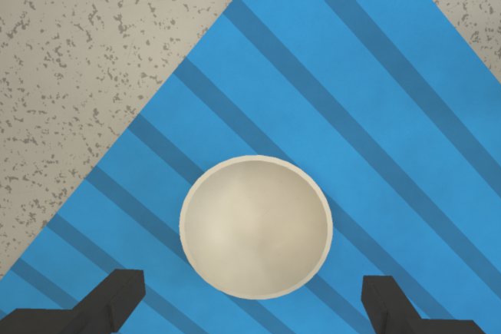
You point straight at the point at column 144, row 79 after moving 3.0 in left and 3.5 in up.
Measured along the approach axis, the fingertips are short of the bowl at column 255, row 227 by 3.2 in.
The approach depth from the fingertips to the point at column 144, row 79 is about 3.5 in.
